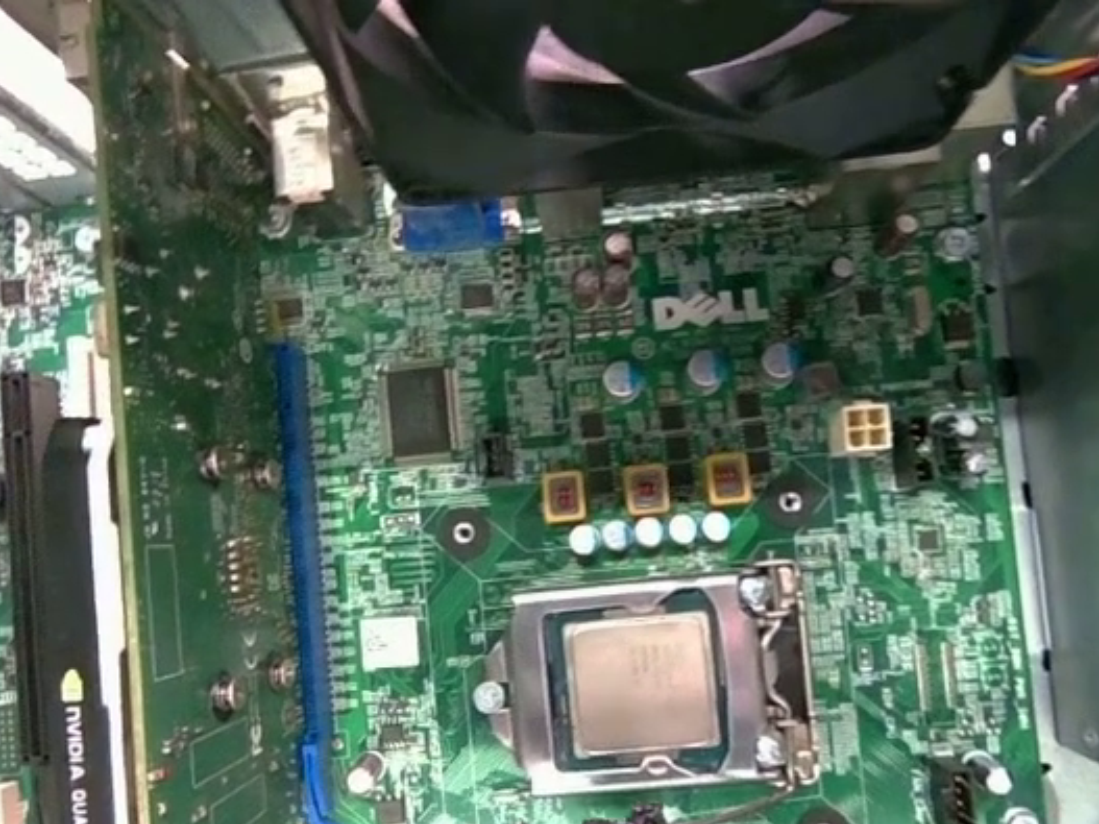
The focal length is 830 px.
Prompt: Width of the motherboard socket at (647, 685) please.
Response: About 4.6cm, judging by the image.

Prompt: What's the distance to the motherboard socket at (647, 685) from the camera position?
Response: I'd say 18.3cm.

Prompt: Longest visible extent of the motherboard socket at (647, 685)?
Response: Maybe 6.8cm.

